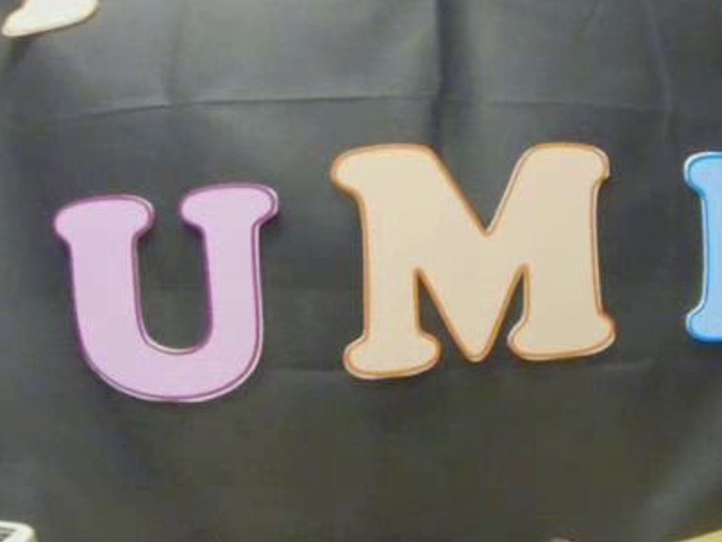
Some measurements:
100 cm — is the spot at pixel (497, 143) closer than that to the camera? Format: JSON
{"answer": true}
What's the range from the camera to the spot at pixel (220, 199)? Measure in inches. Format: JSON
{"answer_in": 28.0}
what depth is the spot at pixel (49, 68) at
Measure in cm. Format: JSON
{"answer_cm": 71.7}
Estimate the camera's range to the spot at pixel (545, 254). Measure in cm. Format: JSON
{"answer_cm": 72.0}
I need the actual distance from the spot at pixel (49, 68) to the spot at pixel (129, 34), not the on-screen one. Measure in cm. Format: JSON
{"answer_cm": 13.0}
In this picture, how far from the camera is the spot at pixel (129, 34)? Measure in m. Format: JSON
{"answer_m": 0.725}
